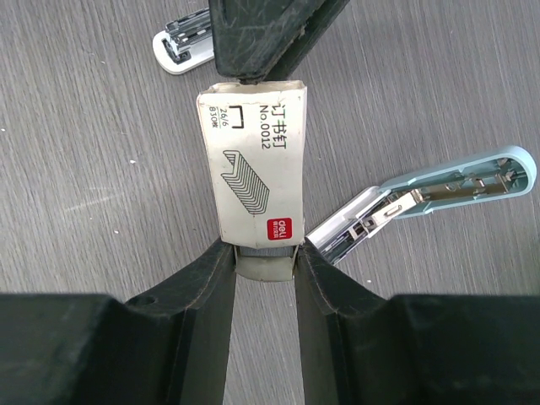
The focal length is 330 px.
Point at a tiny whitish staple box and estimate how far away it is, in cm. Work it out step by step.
Pixel: (251, 122)
Opposite edges: (209, 164), (302, 164)
Size in the image = 302 - 209 = 93 px
Real size ≈ 2.9 cm
Distance from the camera = focal length * real size / size in the image = 330 * 2.9 / 93 = 10.3 cm
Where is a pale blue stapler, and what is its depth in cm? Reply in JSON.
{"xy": [503, 173], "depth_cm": 19.2}
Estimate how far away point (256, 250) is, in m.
0.124
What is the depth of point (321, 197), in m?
0.271
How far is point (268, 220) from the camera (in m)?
0.113
